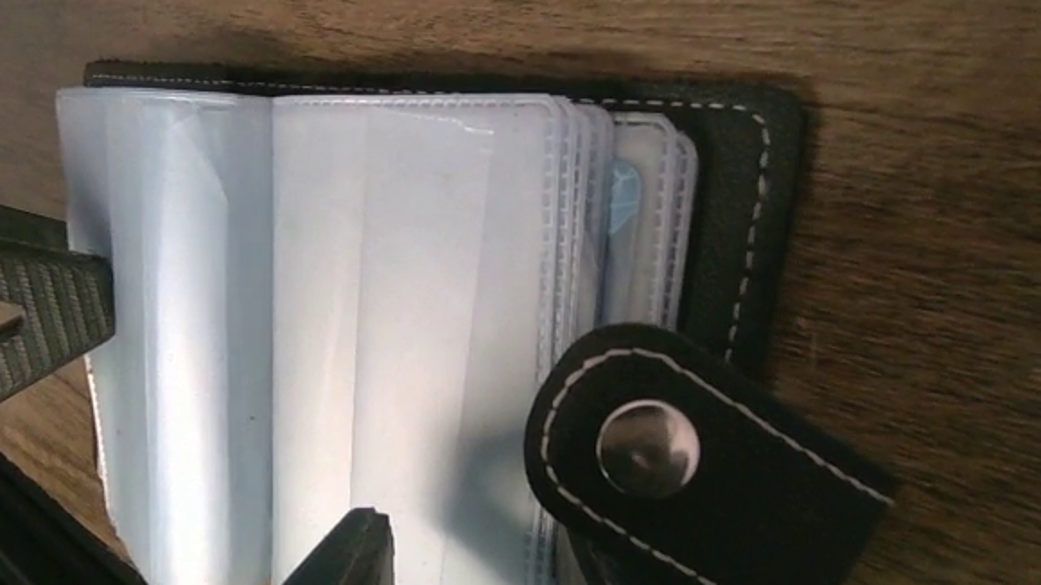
Input: Do you know how wide the black snap strap at <700, 478> is? Roughly is fine. Answer in a sentence. (Use 'n/a' if it's out of view.)
Output: My estimate is 0.02 m.
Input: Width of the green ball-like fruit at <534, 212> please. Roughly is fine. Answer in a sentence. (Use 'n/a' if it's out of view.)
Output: n/a
Input: Looking at this photo, what's the depth of the sleeves at <413, 300>? Roughly is fine. Answer in a sentence. (Use 'n/a' if it's out of view.)
Output: Its depth is about 0.10 m.
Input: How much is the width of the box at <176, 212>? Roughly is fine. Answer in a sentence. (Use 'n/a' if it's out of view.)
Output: n/a
